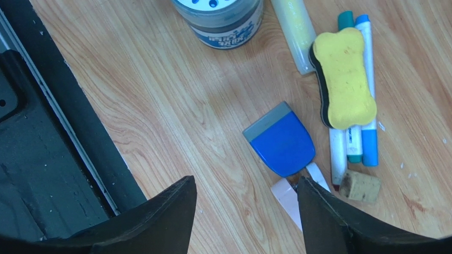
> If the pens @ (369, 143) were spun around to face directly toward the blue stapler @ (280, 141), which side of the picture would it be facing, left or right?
left
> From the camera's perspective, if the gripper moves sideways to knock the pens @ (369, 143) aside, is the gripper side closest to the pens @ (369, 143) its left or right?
right
